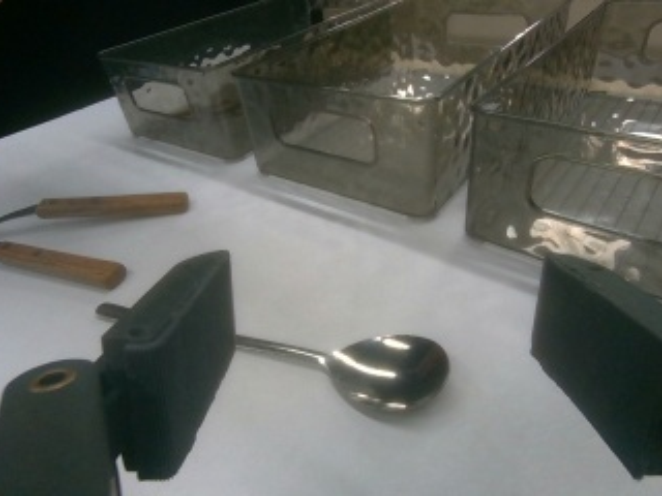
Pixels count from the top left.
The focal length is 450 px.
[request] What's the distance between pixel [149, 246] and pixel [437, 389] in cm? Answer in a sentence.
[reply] Pixel [437, 389] lies at a distance from pixel [149, 246] of about 20.3cm.
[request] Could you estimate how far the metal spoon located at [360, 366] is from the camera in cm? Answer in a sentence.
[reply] The metal spoon located at [360, 366] is at a depth of 18.0cm.
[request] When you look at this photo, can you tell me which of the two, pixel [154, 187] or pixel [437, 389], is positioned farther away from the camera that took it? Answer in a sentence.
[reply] Given pixel [154, 187] and pixel [437, 389], the farther one from the lens is pixel [154, 187].
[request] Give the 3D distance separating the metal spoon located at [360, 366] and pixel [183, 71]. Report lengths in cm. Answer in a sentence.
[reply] Taking depth into account, the metal spoon located at [360, 366] and pixel [183, 71] are 27.0cm apart.
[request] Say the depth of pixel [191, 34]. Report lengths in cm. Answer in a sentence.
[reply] In this image, the depth of pixel [191, 34] is roughly 46.6cm.
